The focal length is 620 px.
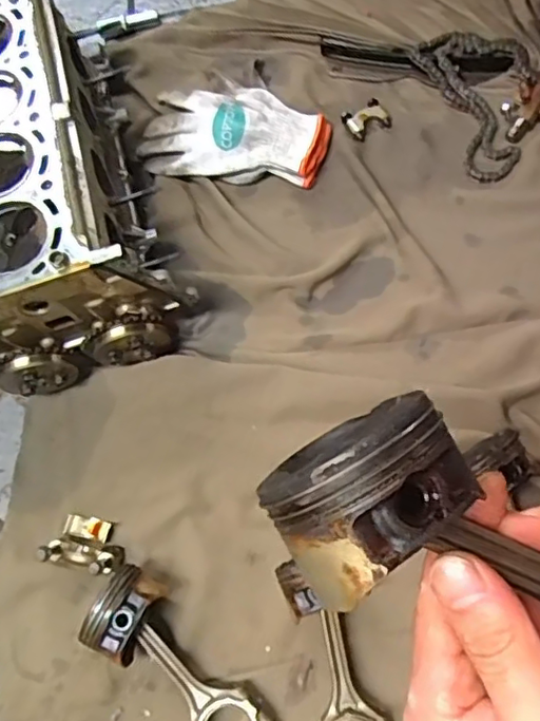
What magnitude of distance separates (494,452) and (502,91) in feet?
1.370

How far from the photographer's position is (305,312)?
63.1cm

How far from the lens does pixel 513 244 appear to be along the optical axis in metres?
0.621

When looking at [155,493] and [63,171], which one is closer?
[63,171]

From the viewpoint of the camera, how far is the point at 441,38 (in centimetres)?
67.3

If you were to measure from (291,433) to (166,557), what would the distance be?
6.20 inches

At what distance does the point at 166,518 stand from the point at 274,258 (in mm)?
280

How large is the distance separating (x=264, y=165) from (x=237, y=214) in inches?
2.41

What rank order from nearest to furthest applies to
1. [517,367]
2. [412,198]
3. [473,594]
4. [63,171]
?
[473,594], [63,171], [517,367], [412,198]

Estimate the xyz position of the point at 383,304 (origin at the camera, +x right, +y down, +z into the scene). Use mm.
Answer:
(114, -56, 619)

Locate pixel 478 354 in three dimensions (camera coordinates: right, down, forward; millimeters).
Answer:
(201, -6, 590)

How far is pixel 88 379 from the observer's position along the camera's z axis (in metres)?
0.634

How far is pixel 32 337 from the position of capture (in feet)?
1.872

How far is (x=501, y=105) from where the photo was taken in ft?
2.190

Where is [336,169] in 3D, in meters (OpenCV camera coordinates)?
(0.074, -0.209, 0.671)

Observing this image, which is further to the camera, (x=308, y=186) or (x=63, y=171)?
(x=308, y=186)

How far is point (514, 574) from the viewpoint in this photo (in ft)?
0.737

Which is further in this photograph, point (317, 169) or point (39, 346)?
point (317, 169)

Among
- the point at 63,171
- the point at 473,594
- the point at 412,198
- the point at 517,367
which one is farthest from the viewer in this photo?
the point at 412,198

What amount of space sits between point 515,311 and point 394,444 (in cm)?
45.5

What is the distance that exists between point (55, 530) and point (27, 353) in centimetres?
16.2

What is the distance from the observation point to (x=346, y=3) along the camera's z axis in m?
0.703

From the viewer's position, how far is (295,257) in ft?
2.140
